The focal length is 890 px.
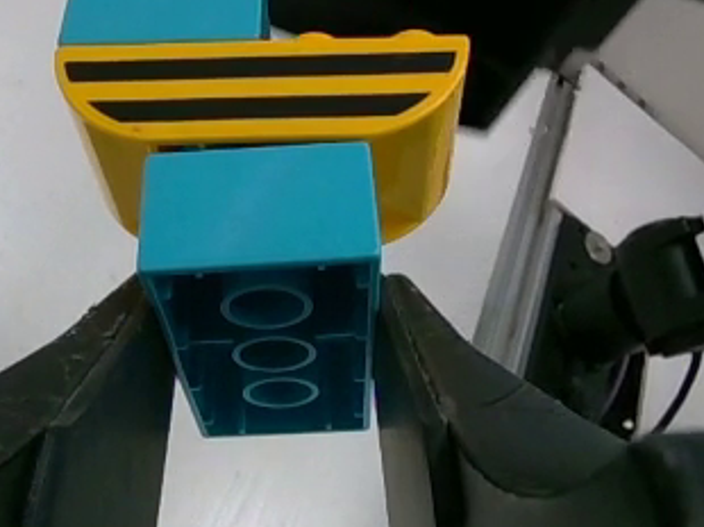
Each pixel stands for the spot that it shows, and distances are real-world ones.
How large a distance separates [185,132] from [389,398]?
46 millimetres

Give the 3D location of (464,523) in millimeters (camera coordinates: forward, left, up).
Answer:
(68, -8, -19)

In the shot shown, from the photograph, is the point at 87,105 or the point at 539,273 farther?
the point at 539,273

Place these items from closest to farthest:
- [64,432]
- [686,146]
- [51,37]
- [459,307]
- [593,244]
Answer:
[64,432] → [51,37] → [459,307] → [593,244] → [686,146]

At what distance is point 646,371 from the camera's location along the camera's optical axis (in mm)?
736

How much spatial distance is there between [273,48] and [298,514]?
42.3 cm

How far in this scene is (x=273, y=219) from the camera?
4.55 inches

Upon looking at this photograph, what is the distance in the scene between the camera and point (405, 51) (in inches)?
5.17

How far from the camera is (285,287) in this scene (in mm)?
120

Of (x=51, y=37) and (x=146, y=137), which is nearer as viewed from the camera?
(x=146, y=137)

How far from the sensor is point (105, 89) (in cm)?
12.7

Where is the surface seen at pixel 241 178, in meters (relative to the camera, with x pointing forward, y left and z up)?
(0.119, 0.015, 0.012)

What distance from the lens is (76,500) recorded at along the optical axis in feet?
0.285

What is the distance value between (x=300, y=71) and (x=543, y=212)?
63.2cm

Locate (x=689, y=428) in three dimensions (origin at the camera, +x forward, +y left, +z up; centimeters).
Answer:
(74.0, -27.0, -13.1)

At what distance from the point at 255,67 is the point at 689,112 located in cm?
82.8

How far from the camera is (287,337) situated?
133 mm

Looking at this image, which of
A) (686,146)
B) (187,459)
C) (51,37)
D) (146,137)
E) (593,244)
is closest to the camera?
(146,137)

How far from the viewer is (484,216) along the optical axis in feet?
2.297

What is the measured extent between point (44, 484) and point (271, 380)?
0.238 ft

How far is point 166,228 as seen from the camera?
115 millimetres

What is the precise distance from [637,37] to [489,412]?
82.0cm

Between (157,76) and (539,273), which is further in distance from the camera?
(539,273)
